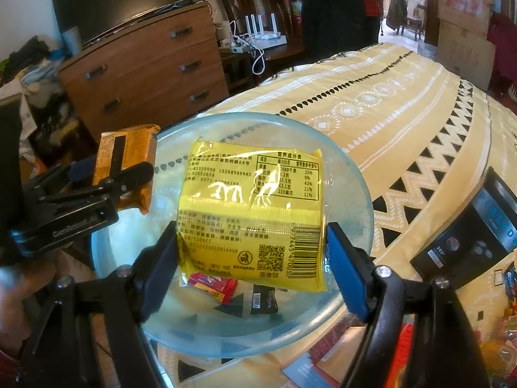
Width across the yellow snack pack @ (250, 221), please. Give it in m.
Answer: 0.073 m
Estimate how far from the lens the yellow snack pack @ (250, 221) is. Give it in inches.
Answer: 4.1 in
